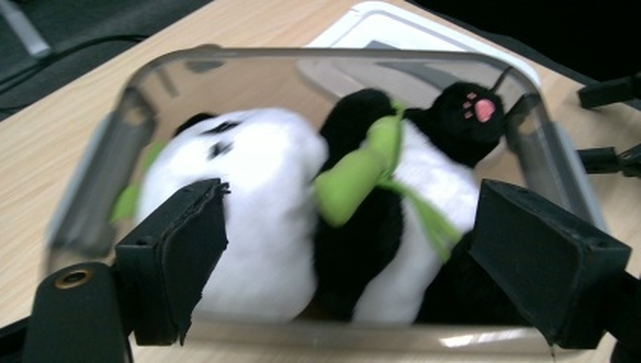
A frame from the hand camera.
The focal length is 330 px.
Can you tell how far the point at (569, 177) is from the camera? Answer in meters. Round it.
0.16 meters or so.
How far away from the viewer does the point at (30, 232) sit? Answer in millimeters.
It's about 285 millimeters away.
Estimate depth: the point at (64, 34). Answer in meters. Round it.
It's 1.41 meters away.
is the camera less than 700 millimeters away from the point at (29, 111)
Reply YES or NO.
YES
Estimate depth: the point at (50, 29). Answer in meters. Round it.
The point at (50, 29) sits about 1.43 meters away.
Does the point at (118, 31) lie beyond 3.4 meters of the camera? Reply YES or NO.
NO
